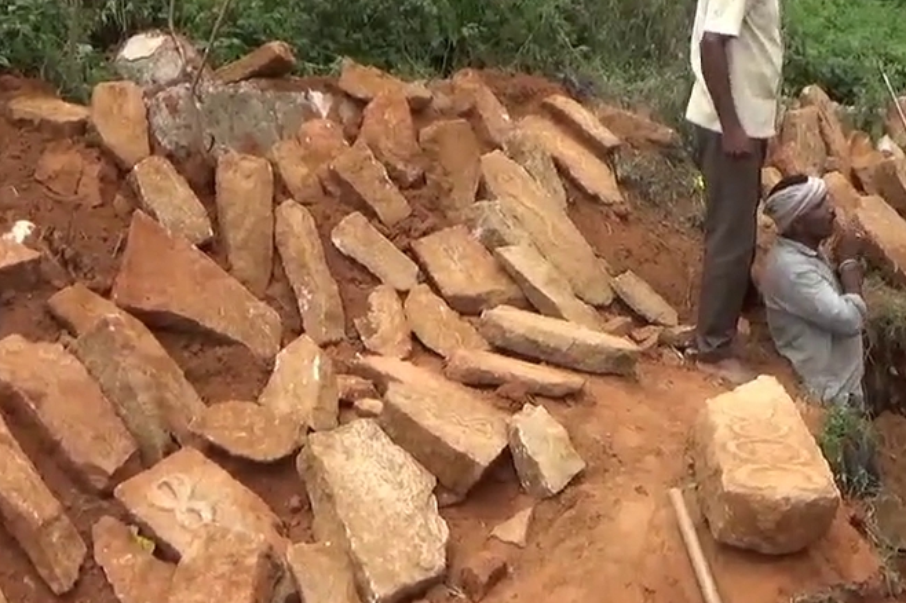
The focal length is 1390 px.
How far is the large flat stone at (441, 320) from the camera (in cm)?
503.9
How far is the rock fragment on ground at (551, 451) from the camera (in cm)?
433.6
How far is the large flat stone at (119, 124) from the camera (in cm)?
528.1
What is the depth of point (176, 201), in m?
5.090
